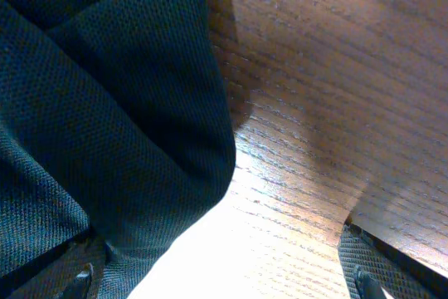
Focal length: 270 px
Aiming the tool tip at the garment at (96, 139) without moving forward requires 3 centimetres to the left and 4 centimetres up.
